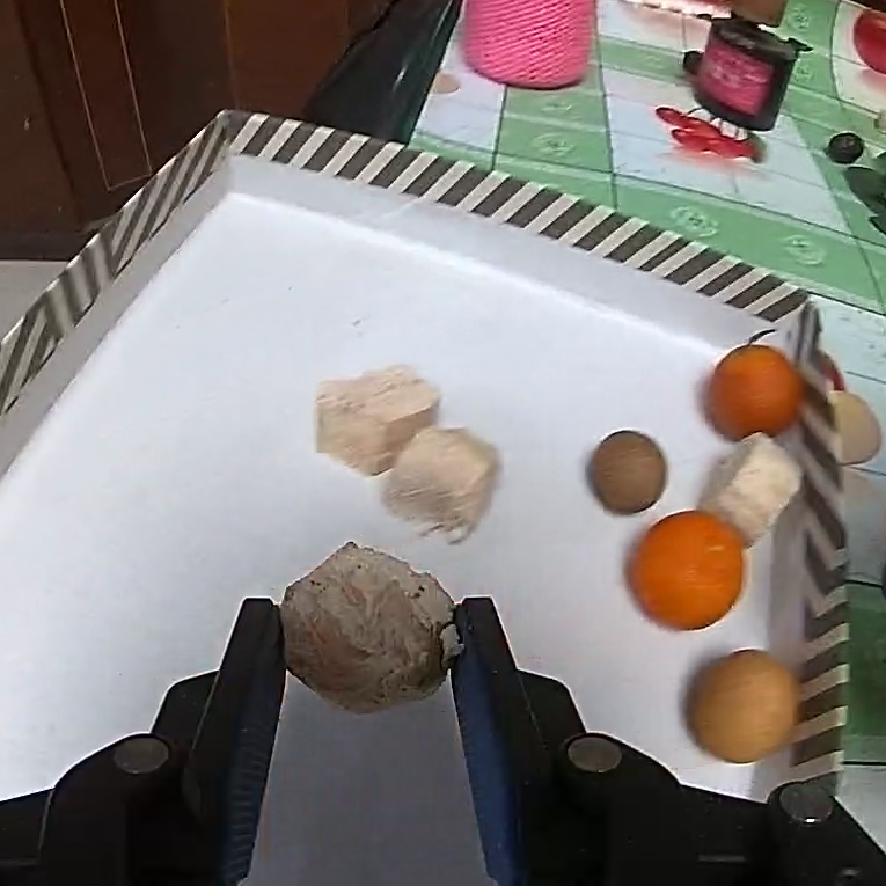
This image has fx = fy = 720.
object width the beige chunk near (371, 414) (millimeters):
31
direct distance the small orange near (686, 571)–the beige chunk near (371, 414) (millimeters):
90
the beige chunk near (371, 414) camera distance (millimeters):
183
